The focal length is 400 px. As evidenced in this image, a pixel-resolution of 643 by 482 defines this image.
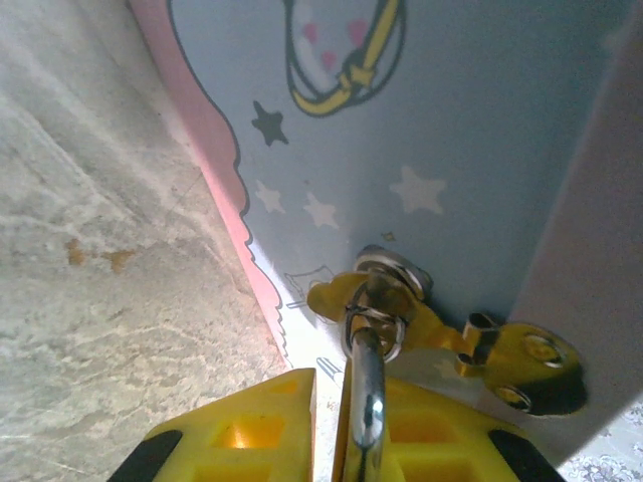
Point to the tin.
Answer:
(482, 121)

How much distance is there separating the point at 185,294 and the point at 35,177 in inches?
1.54

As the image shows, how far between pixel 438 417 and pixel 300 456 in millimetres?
25

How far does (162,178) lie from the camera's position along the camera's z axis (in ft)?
0.231

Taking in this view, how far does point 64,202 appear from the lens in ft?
0.192

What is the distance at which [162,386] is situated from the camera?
91 mm

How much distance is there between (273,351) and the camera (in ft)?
0.419

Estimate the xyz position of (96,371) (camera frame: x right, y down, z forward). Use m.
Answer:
(-0.044, 0.025, 0.074)

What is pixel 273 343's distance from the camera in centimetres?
12.6

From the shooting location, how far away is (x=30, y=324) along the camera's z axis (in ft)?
0.200

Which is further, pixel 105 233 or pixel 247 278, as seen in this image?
pixel 247 278

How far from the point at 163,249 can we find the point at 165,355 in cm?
2.7

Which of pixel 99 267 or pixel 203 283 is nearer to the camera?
pixel 99 267

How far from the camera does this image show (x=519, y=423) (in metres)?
0.064

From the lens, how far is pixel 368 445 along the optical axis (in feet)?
0.189

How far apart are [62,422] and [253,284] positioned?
0.048m

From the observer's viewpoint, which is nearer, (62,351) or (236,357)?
(62,351)

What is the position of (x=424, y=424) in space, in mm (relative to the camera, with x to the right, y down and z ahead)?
(17, 32, 69)
